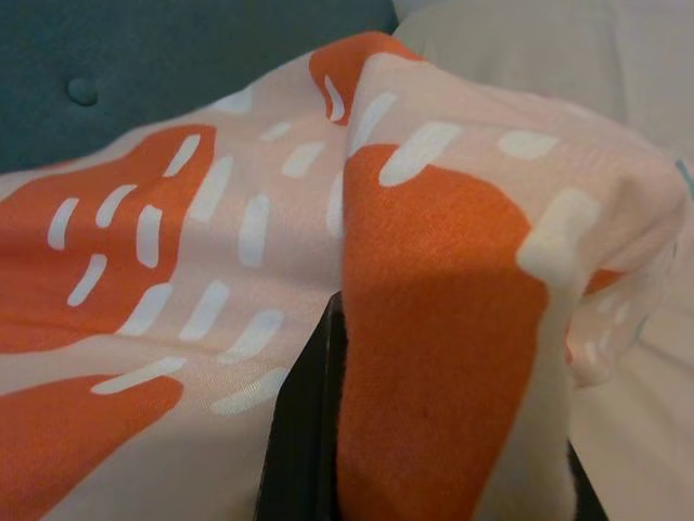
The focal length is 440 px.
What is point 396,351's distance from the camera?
6.1 cm

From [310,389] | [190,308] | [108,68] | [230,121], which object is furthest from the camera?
[108,68]

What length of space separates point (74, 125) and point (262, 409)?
343 mm

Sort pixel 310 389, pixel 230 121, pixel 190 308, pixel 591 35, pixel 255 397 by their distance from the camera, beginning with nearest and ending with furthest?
pixel 310 389 → pixel 255 397 → pixel 190 308 → pixel 230 121 → pixel 591 35

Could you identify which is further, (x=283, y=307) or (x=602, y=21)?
(x=602, y=21)

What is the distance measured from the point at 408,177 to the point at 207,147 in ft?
0.292

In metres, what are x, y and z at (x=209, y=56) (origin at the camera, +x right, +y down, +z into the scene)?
(-0.140, -0.204, 0.460)

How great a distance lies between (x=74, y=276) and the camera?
0.130 m

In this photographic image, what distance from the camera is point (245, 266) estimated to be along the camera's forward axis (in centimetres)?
11.4

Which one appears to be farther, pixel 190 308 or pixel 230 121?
pixel 230 121

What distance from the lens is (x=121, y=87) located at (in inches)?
14.85

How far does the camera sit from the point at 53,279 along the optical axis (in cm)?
13.1

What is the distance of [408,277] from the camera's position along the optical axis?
0.202 feet

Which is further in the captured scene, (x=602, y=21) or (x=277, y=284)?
(x=602, y=21)

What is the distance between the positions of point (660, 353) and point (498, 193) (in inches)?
12.18

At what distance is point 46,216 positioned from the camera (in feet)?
0.434

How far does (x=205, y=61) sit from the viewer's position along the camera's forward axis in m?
0.455

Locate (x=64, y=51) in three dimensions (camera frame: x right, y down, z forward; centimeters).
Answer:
(-21.2, -15.3, 33.8)

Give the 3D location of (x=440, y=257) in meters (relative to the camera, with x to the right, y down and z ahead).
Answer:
(0.013, 0.000, 0.060)

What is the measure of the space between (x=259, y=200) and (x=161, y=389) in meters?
0.051

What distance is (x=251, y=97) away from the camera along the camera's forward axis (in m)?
0.157

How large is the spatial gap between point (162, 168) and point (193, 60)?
0.363m

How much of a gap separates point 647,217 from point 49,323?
0.151m
